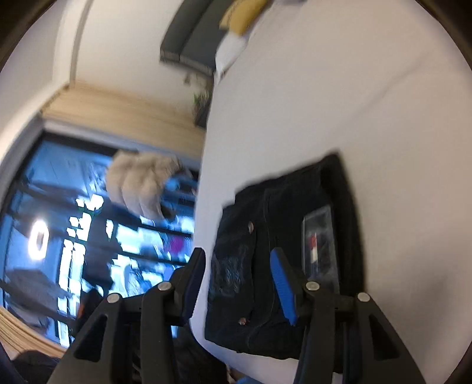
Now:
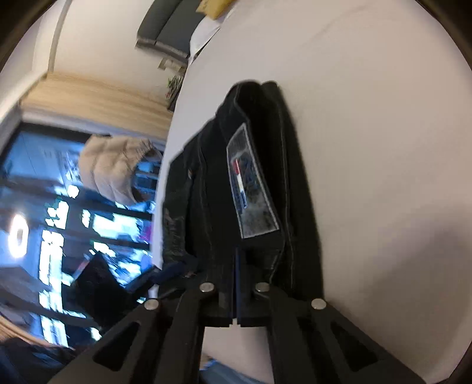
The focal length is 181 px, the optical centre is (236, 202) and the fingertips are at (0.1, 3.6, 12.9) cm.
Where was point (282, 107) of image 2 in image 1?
[346, 176]
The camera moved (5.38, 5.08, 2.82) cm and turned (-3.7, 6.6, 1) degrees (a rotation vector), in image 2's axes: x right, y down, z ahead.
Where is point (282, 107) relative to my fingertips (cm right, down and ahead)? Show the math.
In image 1: (346, 176)
Lens distortion: too large to triangulate
Estimated depth ≈ 15.2 cm
Right of the camera ≈ 4.4 cm
Down from the camera ≈ -9.0 cm
Offset = (right, down, depth) − fingertips = (4.4, -9.0, 15.2) − (0.1, 3.6, 12.9) = (4.3, -12.6, 2.3) cm
Would closing now pinch that exact spot? no
